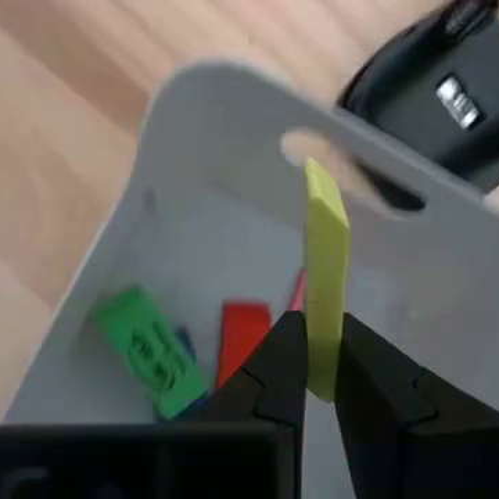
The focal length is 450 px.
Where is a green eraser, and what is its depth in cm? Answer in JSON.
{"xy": [129, 318], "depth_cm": 16.7}
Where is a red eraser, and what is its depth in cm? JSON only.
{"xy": [244, 313], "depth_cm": 19.1}
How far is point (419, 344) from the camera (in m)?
0.193
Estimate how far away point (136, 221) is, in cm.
18.9
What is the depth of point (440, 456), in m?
0.054
